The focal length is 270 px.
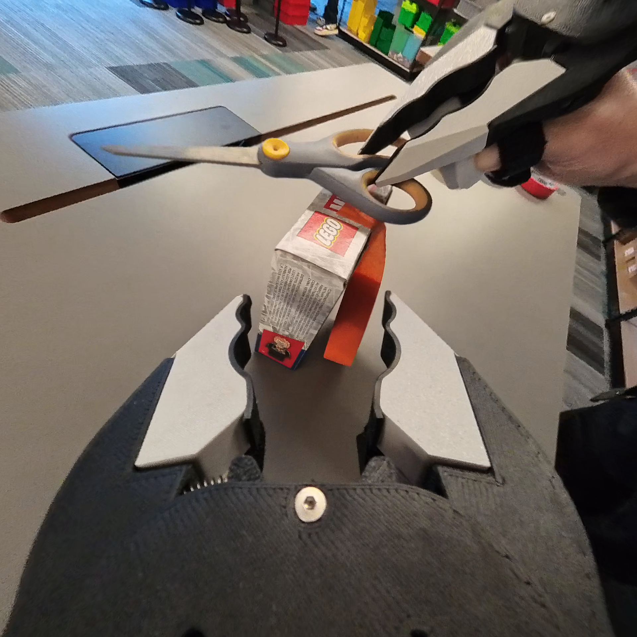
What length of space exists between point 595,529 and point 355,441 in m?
0.34

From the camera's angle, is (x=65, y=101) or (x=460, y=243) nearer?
(x=460, y=243)

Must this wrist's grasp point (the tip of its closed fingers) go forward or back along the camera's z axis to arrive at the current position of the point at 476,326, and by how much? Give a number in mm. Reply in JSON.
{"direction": "forward", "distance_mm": 217}

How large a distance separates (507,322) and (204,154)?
43.1 cm

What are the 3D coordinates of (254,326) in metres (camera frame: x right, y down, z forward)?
(-0.066, 0.008, 0.278)

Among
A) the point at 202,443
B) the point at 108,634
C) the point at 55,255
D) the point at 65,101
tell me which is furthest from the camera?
the point at 65,101

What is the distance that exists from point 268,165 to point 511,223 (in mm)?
597

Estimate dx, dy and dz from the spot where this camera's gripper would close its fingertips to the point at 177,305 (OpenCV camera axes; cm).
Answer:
(-13.9, 0.1, 11.3)

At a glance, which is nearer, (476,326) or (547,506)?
(547,506)

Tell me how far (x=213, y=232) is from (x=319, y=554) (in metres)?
0.34

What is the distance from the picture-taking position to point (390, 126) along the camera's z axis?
0.581 feet

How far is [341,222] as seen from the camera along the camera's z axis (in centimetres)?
16.9

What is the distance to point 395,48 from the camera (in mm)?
3378

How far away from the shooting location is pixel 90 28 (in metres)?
1.98

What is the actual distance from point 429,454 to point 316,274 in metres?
0.11

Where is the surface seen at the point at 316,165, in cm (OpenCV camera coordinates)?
(-0.1, -9.7, 17.0)

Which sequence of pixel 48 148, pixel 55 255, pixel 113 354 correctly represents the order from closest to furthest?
pixel 113 354 < pixel 55 255 < pixel 48 148

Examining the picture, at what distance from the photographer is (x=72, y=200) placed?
0.30 meters

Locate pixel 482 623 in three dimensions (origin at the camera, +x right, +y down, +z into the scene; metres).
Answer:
(0.023, 0.043, 0.038)

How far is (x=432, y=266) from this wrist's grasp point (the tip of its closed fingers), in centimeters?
32.1

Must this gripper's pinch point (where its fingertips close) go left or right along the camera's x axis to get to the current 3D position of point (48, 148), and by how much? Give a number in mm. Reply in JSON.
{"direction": "left", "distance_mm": 322}

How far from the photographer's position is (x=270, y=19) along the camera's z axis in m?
3.18

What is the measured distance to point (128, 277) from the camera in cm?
26.7

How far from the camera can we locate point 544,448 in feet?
0.98

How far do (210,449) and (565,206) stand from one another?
974mm

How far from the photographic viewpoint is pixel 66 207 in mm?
286
